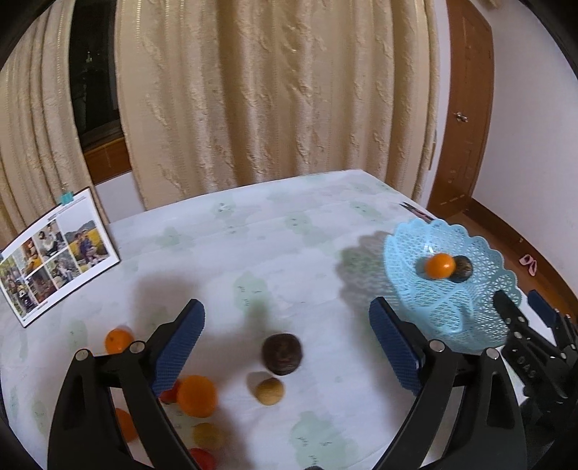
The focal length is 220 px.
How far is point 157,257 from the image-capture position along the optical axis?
0.315 m

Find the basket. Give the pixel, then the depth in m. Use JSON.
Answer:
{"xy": [451, 311], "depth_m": 0.214}

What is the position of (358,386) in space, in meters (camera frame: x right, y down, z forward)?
(0.068, 0.140, 0.169)

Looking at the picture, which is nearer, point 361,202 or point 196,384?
point 196,384

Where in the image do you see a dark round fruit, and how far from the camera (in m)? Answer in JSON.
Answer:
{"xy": [281, 354], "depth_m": 0.182}

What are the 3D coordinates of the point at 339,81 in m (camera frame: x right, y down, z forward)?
(0.181, -0.541, 0.613)

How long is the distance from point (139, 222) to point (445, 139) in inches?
64.67

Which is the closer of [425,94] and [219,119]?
[219,119]

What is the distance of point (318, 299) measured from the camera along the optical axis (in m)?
0.255

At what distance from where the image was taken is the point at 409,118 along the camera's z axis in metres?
0.704

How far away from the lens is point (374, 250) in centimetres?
31.9

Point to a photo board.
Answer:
[54,257]

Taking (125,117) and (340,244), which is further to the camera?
(125,117)

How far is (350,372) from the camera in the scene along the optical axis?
181mm

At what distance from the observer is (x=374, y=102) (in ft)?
2.186

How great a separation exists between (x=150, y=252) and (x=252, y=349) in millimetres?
246

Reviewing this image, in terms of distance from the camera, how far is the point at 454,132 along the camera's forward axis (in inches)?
42.63

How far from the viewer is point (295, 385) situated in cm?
17.5

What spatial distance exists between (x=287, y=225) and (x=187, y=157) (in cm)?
38.8

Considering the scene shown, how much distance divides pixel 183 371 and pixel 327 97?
827mm

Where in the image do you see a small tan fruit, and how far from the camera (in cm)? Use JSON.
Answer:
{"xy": [268, 391], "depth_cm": 15.5}
